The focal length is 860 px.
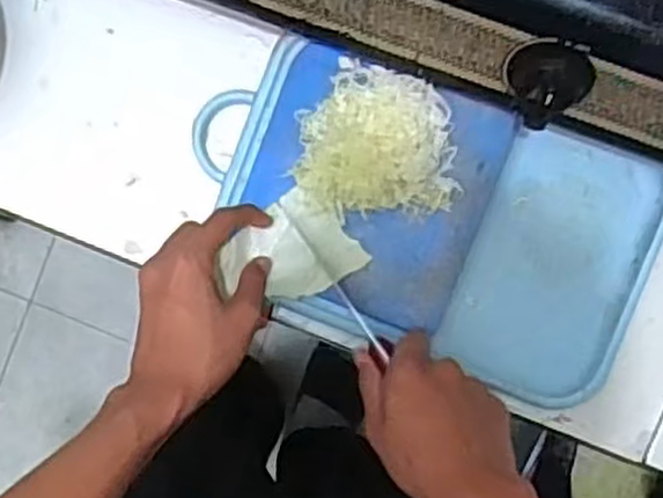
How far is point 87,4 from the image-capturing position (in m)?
0.643

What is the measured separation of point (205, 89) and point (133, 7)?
0.255 feet

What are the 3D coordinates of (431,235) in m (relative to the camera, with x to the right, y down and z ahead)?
(0.069, -0.008, 0.608)

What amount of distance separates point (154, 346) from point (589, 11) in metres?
0.330

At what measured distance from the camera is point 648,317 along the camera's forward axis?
0.649 meters

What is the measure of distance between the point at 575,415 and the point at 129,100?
407 mm

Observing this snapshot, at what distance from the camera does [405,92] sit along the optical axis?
59.3cm

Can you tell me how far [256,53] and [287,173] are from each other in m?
0.095

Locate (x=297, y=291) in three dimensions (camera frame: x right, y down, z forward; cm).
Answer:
(-2.5, 3.1, 61.1)

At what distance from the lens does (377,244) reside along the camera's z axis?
612mm

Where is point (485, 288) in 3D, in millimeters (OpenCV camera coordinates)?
(110, 30, 624)

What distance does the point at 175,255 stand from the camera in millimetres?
548

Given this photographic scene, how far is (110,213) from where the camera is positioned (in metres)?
0.641

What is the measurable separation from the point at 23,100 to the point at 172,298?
222mm

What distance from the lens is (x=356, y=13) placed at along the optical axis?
0.571 metres

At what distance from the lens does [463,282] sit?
621mm

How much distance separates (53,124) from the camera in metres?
0.646
